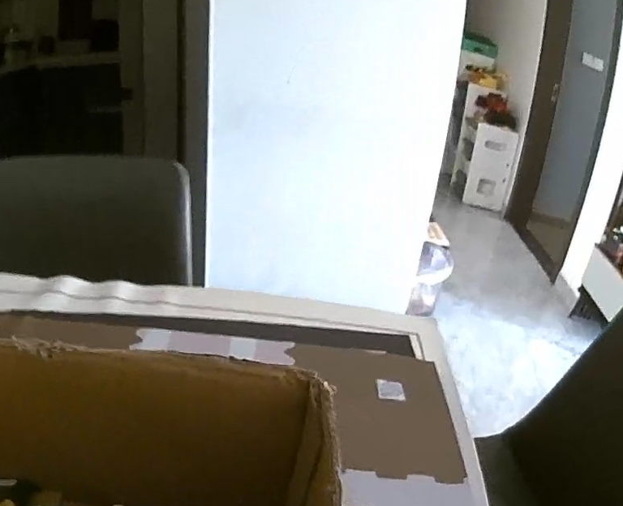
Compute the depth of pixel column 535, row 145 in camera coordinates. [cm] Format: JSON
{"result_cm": 310.1}
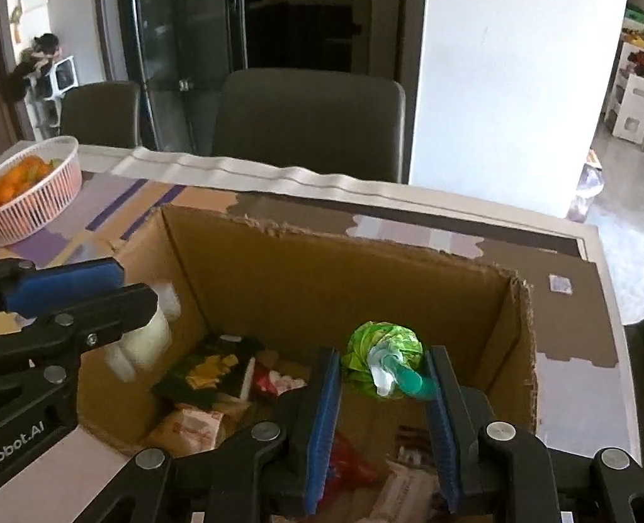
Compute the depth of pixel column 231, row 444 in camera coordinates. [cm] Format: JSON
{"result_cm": 7.2}
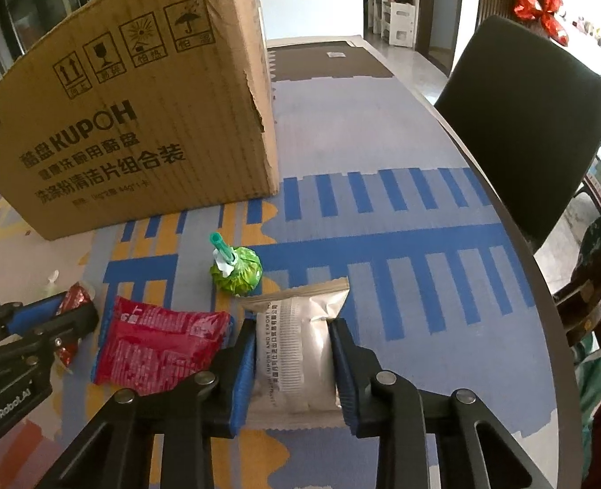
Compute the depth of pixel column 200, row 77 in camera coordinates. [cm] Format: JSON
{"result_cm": 9.7}
